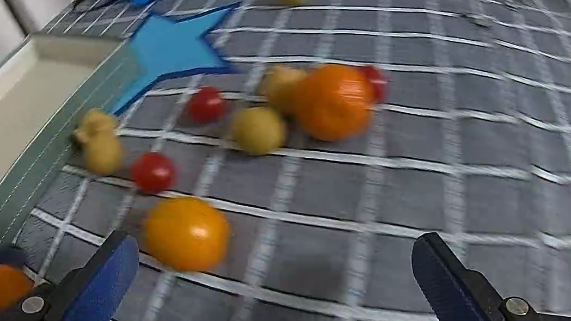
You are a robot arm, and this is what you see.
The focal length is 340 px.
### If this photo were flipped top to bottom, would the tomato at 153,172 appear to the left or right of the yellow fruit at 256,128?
Left.

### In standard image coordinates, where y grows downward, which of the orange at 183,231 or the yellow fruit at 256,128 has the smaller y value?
The yellow fruit.

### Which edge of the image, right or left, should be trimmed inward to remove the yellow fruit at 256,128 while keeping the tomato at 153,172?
Right.

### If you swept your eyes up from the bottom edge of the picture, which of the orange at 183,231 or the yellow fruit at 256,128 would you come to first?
The orange.

